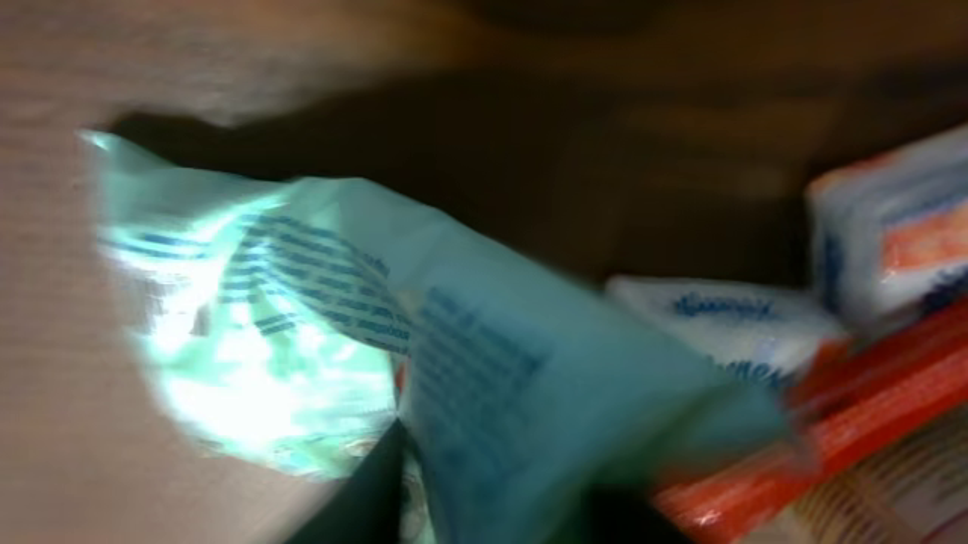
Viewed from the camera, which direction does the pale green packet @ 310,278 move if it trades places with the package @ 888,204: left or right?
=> Right.
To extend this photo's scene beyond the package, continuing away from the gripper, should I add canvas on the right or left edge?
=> Right.
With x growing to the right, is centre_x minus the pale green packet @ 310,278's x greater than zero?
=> Yes.
